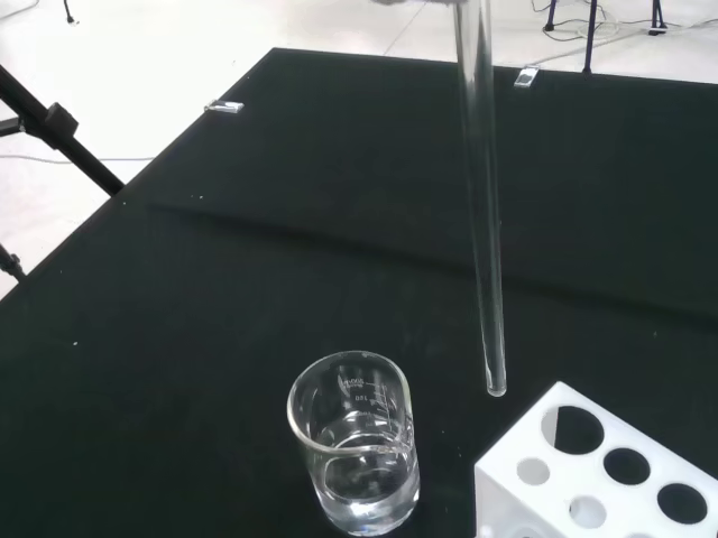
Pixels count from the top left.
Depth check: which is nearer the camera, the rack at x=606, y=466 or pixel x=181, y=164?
The rack at x=606, y=466 is nearer.
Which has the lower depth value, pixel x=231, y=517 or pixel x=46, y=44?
Pixel x=231, y=517 sits closer.
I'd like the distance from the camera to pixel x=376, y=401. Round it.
It's 0.42m away.
